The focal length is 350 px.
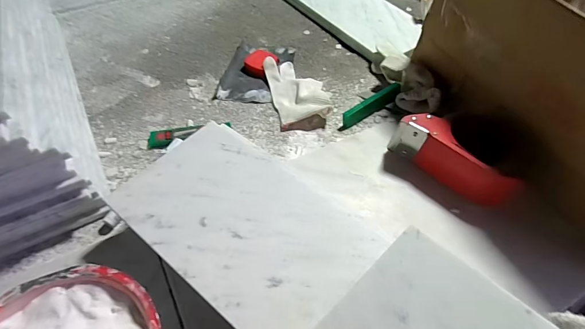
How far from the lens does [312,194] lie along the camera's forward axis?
378 millimetres

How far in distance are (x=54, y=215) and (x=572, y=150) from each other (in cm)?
58.6

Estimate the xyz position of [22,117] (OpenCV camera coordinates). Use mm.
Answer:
(-248, -43, 318)

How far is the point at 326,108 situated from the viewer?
0.518 m

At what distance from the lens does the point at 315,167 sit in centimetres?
46.3

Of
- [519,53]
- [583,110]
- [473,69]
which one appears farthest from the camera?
[473,69]

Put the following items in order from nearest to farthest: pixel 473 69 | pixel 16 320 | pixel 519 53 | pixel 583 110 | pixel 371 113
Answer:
pixel 16 320 → pixel 583 110 → pixel 519 53 → pixel 473 69 → pixel 371 113

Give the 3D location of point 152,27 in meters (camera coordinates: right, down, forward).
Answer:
(-0.279, -0.272, 0.689)

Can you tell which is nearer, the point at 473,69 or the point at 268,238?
the point at 268,238

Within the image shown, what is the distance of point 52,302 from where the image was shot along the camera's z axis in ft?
1.032

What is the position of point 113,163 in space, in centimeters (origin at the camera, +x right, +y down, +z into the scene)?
(-24.5, -0.2, 47.5)

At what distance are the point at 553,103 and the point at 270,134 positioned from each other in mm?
352

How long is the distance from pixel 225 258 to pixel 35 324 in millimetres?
171

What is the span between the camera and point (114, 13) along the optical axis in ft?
2.366

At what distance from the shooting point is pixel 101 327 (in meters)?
0.304

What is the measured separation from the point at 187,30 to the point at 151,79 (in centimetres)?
16.0

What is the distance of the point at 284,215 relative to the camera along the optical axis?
1.171 feet

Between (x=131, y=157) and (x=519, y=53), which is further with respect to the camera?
(x=131, y=157)

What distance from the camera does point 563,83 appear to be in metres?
0.376

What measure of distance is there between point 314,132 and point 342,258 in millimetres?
237

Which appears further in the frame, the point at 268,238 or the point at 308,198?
the point at 308,198

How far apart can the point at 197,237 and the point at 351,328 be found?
0.541 feet

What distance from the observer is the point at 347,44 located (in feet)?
2.188
